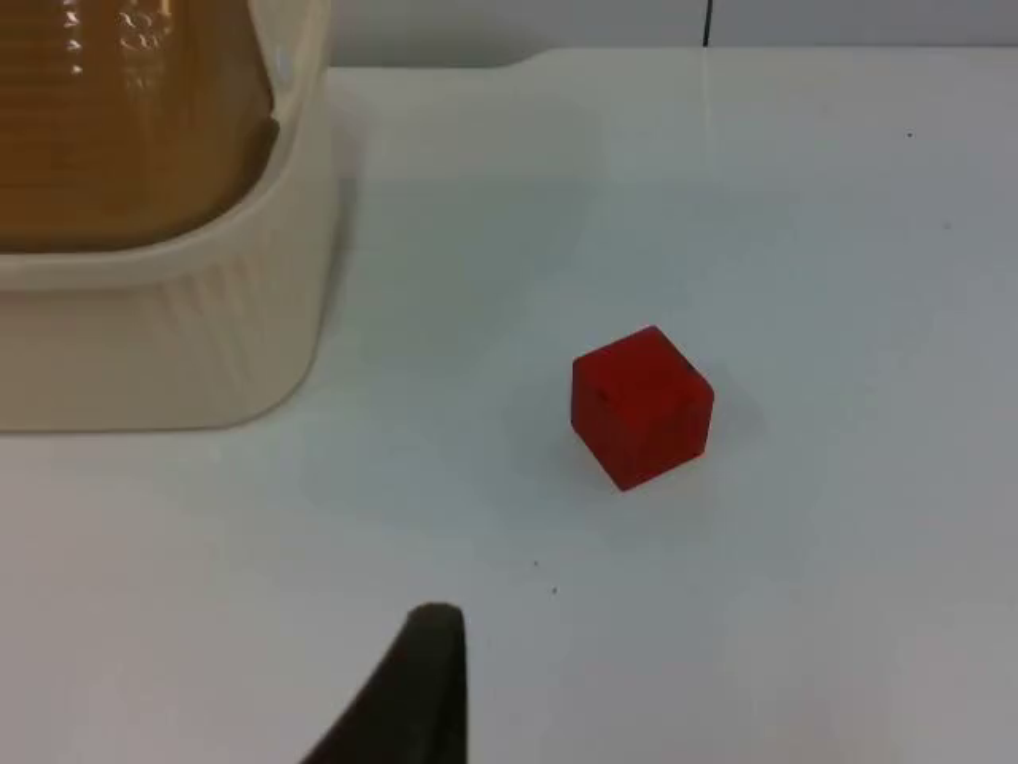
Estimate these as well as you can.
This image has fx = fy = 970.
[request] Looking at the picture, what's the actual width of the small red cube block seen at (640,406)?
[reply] 0.071 metres
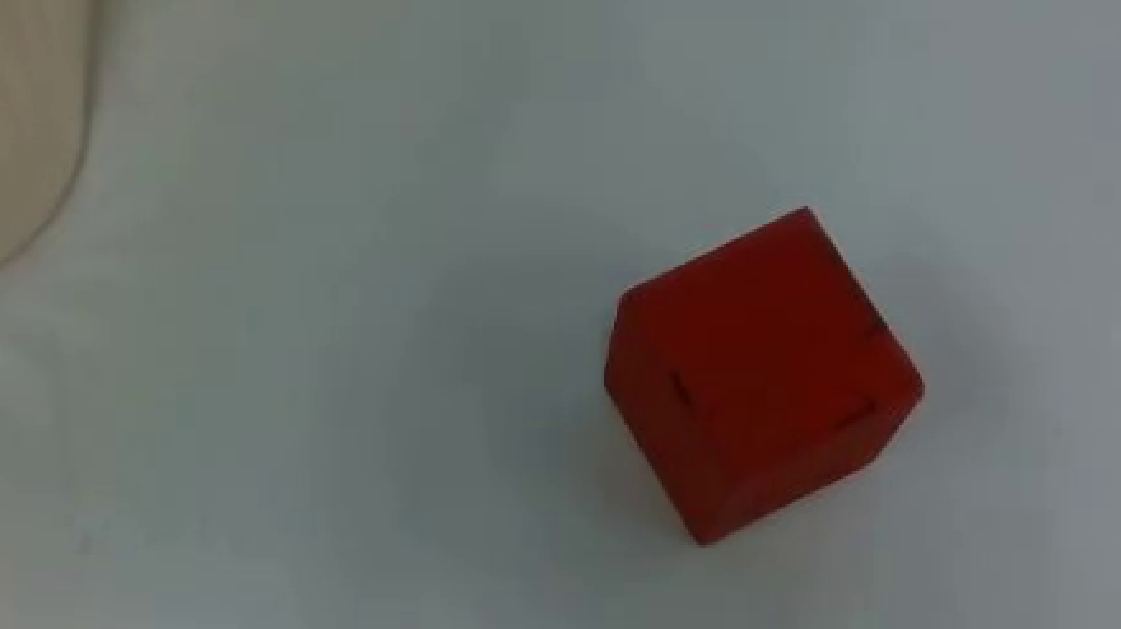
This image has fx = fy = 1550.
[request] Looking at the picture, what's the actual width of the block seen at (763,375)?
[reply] 0.067 metres
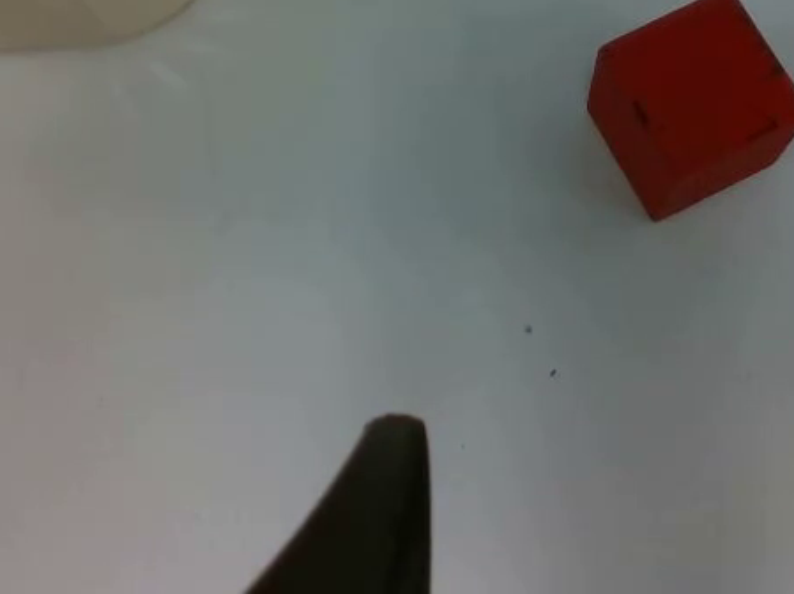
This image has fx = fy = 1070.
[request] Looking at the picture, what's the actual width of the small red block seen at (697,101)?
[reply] 0.067 metres
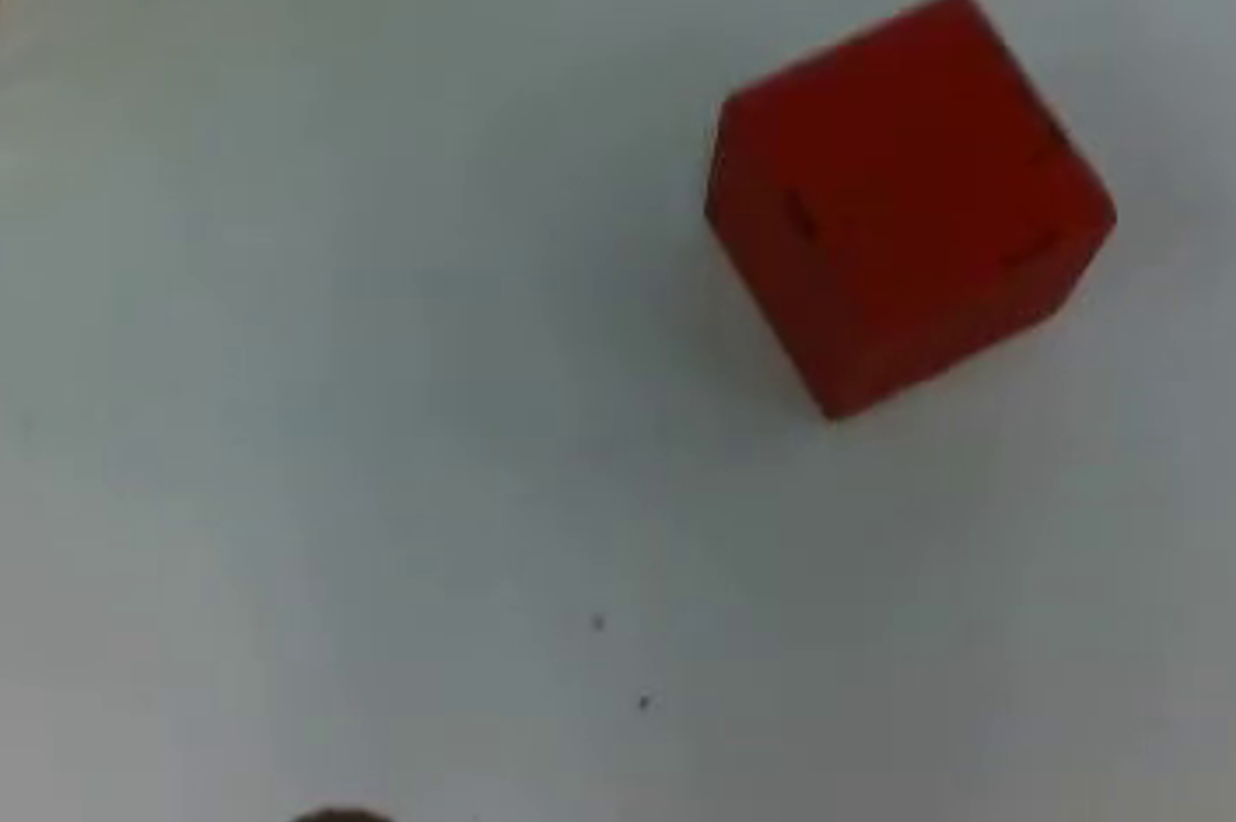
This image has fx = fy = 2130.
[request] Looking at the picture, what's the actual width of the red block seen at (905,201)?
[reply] 0.066 metres
